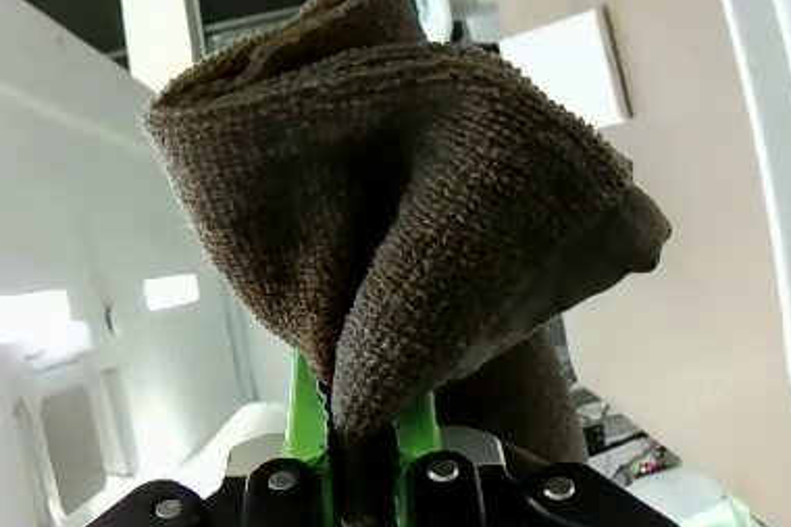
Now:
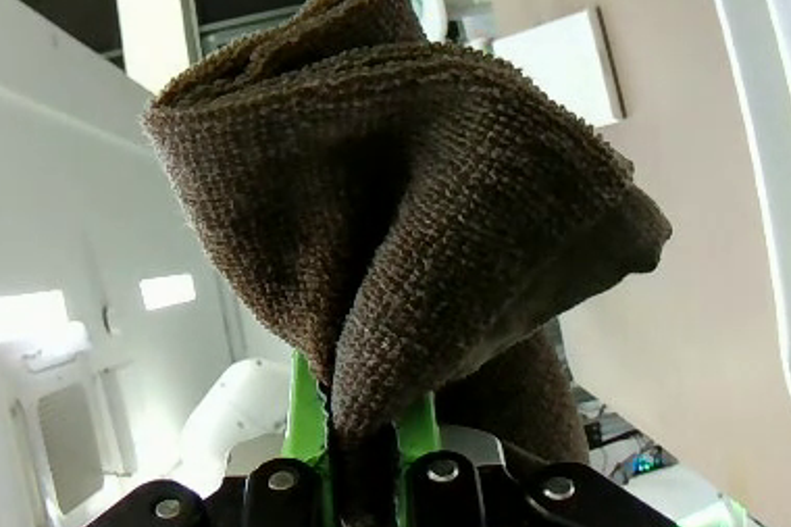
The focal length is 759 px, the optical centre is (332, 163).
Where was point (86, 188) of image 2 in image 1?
[90, 188]
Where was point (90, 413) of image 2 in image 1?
[93, 414]
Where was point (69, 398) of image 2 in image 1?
[72, 399]
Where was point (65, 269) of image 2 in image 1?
[68, 270]
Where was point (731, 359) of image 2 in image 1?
[736, 359]
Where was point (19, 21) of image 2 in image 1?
[23, 21]
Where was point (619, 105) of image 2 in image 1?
[625, 104]
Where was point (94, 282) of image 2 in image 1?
[98, 282]
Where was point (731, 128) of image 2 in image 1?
[737, 128]
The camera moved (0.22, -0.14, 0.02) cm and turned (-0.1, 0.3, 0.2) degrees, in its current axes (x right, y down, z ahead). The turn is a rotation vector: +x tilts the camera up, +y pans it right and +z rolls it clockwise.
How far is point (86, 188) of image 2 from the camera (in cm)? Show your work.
Match in image 1: (90, 188)
Lens distortion: too large to triangulate
Depth by eye ~ 378.5 cm
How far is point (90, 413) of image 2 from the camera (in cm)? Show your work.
Match in image 1: (93, 414)
Lens distortion: too large to triangulate
Depth by eye ~ 321.3 cm
